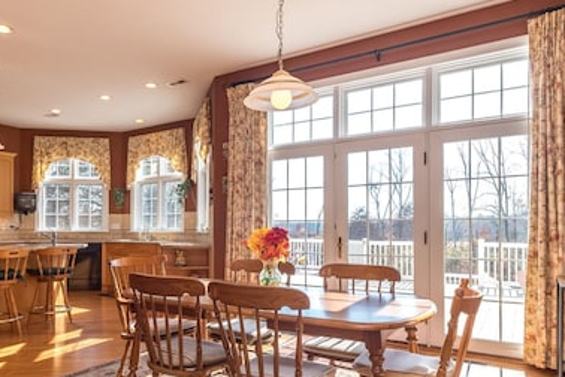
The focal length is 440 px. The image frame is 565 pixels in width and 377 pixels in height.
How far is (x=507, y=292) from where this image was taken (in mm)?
3976

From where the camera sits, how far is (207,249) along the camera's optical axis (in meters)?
5.69

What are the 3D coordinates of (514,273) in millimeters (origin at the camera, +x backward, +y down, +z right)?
(-3966, 739, 1938)

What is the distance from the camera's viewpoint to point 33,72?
198 inches

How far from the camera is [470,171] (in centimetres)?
415

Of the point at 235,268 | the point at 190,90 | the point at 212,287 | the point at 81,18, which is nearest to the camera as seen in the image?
the point at 212,287

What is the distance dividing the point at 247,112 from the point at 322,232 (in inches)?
63.5

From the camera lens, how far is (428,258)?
4.20 metres

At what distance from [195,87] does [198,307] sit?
438 cm

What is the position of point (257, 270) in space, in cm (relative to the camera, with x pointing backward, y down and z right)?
(-304, 58, -19)

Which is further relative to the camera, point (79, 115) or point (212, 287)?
point (79, 115)

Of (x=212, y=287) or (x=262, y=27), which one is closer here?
(x=212, y=287)

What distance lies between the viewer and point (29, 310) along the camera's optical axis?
4.63 metres

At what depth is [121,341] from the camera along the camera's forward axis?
4133 mm

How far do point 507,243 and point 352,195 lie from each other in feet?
4.62

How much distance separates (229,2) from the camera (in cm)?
375

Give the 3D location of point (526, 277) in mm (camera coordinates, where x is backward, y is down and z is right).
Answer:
(-3756, 734, 1926)

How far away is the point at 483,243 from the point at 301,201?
1.78 m

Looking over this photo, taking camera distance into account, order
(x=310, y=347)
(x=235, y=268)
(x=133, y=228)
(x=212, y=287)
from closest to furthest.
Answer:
(x=212, y=287), (x=310, y=347), (x=235, y=268), (x=133, y=228)

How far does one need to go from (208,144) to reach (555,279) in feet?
12.8

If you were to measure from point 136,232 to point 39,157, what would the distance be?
227 centimetres

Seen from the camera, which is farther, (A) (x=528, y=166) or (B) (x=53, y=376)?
(A) (x=528, y=166)

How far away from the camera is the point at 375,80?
15.1ft
